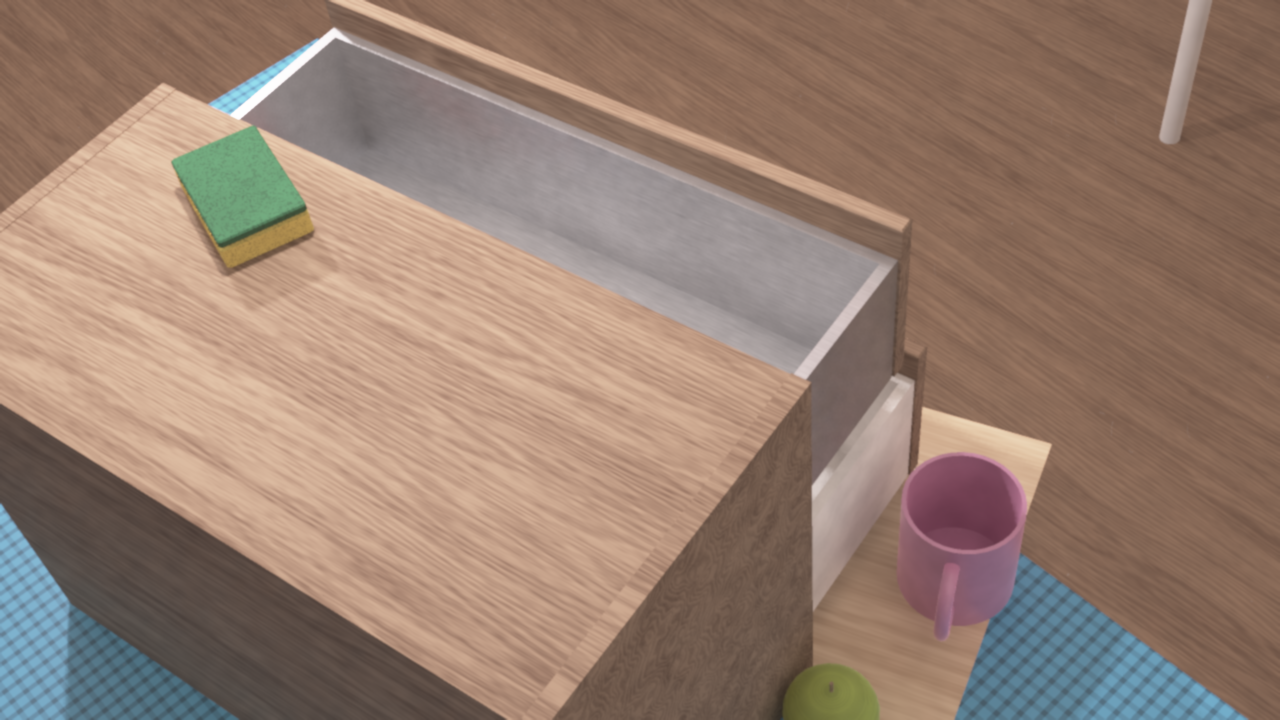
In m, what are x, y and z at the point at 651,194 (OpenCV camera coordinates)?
(0.008, -0.109, 1.042)

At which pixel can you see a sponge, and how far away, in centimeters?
(242, 196), 94.4 centimeters

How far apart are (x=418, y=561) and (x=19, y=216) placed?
1.263 ft

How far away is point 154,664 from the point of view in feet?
3.74

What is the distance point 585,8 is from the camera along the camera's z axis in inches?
100.93

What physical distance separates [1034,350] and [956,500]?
957 millimetres

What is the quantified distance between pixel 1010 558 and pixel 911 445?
4.81 inches

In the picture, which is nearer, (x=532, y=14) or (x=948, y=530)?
(x=948, y=530)

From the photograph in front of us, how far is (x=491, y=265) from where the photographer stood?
3.028 feet

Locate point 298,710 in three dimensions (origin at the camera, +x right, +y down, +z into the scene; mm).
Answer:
(-211, 217, 978)

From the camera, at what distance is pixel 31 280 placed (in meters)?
0.95

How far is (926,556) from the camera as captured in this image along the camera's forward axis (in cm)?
105.4

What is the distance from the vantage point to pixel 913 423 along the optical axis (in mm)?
1122

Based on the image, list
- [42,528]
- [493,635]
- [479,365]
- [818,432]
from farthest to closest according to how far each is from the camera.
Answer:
[42,528] > [818,432] > [479,365] > [493,635]

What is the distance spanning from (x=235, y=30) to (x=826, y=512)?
1.87 metres

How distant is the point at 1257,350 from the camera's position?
2000 mm

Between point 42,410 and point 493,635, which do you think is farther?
point 42,410

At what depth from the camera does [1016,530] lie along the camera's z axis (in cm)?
104.1
